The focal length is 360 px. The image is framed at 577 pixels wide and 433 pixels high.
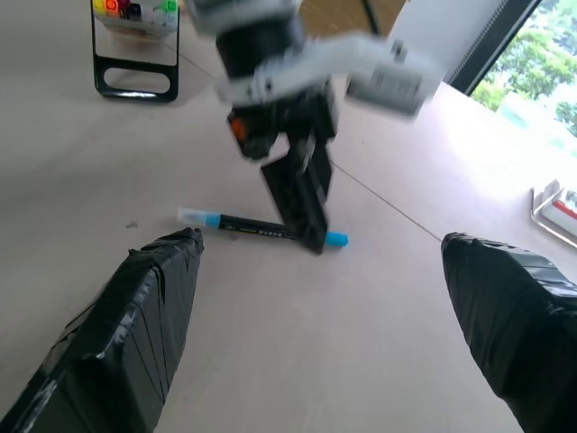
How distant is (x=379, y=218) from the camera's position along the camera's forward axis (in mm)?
348

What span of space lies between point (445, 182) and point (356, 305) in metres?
0.227

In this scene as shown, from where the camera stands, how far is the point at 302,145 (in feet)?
0.693

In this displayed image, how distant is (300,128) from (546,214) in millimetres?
364

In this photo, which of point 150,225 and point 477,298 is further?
point 150,225

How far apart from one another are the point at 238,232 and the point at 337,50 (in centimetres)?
16.5

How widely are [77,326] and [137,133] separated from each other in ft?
0.998

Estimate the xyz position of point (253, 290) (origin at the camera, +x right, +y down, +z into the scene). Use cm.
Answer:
(-2.2, 5.4, 26.0)

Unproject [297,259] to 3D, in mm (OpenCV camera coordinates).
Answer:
(10, 34, 289)

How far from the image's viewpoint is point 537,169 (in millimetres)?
512

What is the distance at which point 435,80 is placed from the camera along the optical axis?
0.165 metres

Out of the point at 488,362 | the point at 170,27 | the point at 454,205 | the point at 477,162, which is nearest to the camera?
the point at 488,362

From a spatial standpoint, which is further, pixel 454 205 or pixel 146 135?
pixel 454 205

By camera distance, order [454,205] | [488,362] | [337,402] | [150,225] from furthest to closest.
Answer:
[454,205] → [150,225] → [337,402] → [488,362]

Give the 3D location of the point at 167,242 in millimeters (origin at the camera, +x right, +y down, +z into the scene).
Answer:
(-30, 6, 92)

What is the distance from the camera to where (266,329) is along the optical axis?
0.800 feet

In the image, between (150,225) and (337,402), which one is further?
(150,225)

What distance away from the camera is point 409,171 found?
41.5cm

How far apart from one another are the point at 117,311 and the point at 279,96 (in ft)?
0.489

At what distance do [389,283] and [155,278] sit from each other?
257 millimetres

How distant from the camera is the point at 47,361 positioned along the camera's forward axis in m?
0.057

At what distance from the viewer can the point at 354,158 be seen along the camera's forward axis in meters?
0.402

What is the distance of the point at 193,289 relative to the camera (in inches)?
3.88
